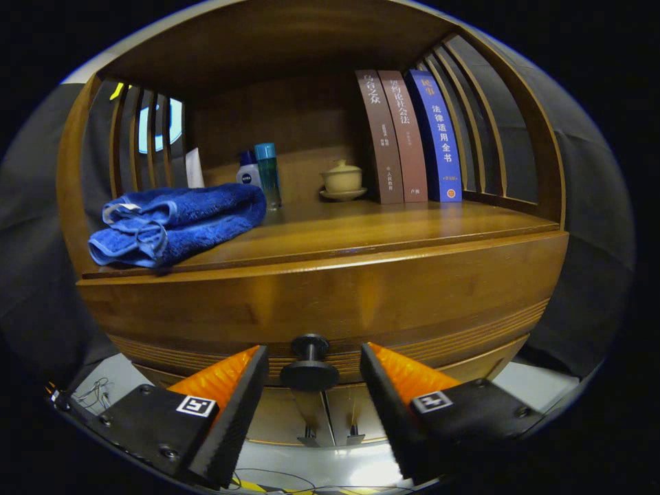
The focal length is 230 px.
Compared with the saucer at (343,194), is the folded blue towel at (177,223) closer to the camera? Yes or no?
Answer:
Yes
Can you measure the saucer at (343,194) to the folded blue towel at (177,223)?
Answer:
In the real scene, the saucer at (343,194) and the folded blue towel at (177,223) are separated by 0.274 m, point to point.
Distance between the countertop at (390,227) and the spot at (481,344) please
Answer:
Between the countertop at (390,227) and the spot at (481,344), the distance is 0.150 m.
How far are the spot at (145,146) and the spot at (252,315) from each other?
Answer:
The real-world distance between the spot at (145,146) and the spot at (252,315) is approximately 0.382 m.
